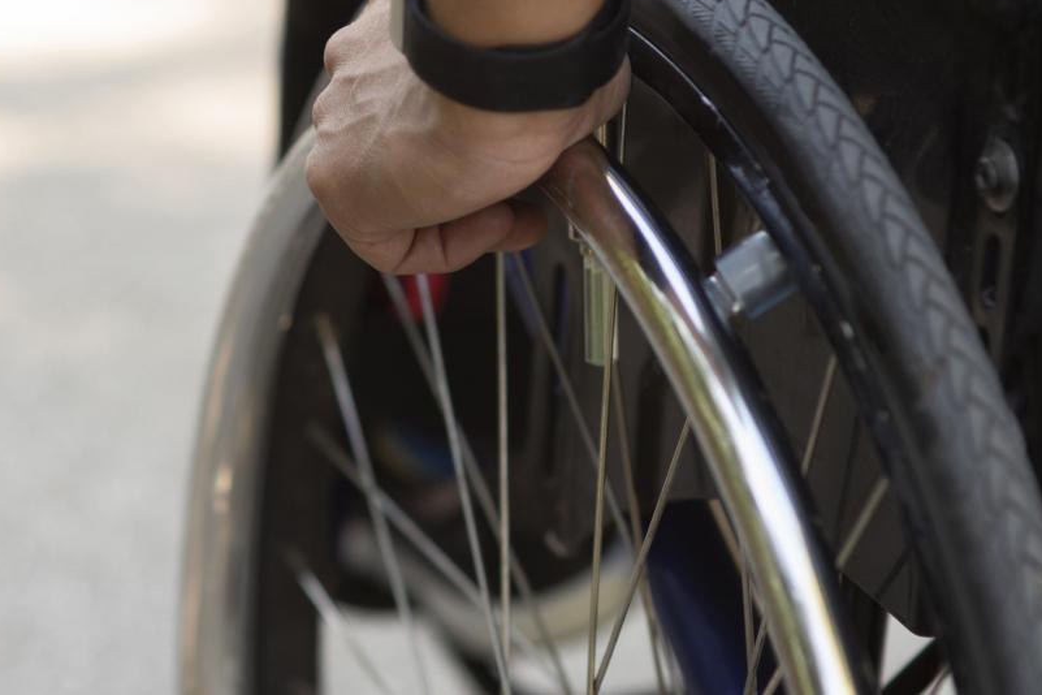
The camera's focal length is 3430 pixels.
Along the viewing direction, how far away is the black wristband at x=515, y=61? Approximately 0.986 metres.
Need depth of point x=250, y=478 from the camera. Approximately 1.391 metres.
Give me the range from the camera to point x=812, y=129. Approximately 0.968 metres.
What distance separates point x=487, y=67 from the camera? Approximately 0.988 metres.
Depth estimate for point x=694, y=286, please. Approximately 0.995 metres.
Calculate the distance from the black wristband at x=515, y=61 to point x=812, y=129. Approximately 0.086 metres.
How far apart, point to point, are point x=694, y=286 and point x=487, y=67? Approximately 0.088 metres.
